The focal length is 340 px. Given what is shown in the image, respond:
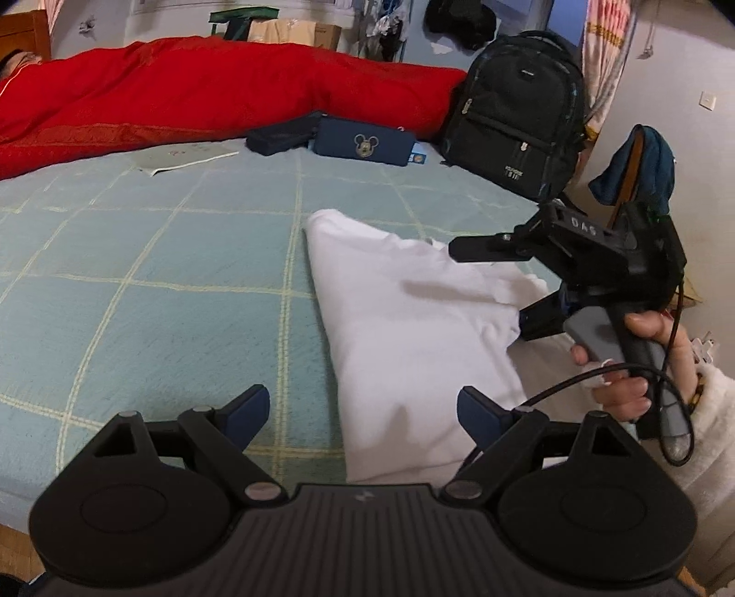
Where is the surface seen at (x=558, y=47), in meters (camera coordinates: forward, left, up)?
(0.575, -0.498, 0.676)

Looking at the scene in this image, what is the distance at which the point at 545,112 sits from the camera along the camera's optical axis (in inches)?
24.69

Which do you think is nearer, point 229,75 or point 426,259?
point 426,259

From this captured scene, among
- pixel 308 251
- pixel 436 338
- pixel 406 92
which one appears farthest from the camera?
pixel 406 92

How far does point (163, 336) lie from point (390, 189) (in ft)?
1.388

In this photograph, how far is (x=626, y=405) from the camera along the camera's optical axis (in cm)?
18.3

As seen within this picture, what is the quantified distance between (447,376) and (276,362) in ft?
0.402

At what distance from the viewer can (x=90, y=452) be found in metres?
0.062

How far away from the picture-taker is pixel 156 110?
0.522 metres

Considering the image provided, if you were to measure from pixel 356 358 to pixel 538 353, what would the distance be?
7.26 inches

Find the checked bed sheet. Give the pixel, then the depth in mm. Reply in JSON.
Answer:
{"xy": [161, 275], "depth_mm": 284}

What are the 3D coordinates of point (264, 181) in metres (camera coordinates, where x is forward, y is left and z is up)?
(0.482, 0.151, 0.197)

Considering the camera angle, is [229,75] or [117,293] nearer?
[117,293]

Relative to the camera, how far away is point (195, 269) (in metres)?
0.299

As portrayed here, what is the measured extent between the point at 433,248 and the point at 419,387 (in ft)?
0.594

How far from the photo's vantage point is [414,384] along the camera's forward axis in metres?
0.219

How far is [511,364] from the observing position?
26.6cm

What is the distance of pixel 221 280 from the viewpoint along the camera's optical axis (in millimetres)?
296
